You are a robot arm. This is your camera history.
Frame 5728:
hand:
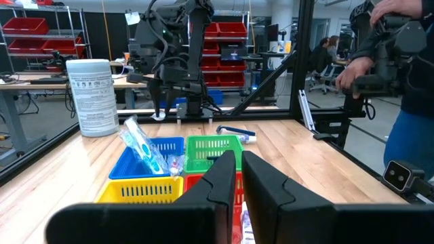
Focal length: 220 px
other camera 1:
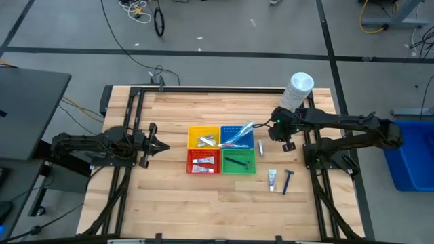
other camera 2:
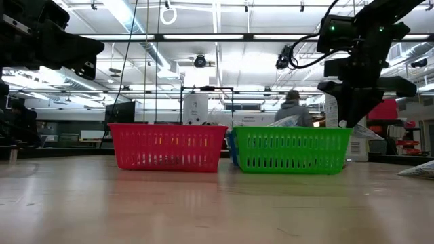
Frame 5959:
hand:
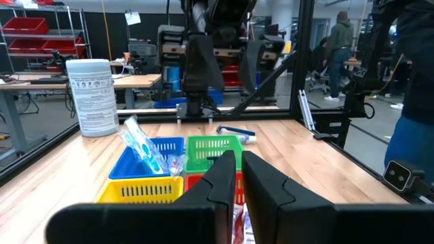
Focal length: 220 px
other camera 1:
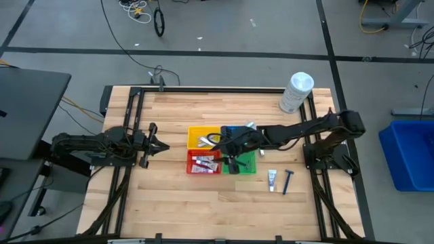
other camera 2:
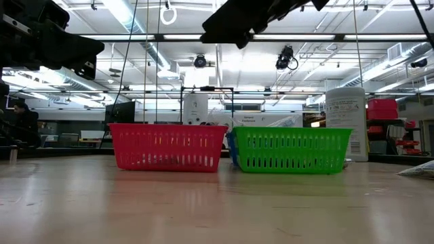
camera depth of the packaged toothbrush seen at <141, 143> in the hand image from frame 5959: 0.422m
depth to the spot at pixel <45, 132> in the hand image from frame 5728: 2.782m
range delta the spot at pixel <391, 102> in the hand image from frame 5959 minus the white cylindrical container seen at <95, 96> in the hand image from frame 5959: 3.669m
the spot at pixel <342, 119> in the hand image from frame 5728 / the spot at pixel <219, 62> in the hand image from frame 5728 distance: 3.359m
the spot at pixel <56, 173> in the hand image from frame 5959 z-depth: 0.446m
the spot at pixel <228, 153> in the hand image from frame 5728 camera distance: 0.101m
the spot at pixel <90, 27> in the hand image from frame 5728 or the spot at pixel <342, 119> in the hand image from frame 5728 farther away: the spot at pixel <90, 27> in the hand image from frame 5728
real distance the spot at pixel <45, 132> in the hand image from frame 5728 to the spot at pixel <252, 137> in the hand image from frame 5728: 3.186m
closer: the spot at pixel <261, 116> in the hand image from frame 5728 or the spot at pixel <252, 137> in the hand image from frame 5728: the spot at pixel <252, 137> in the hand image from frame 5728
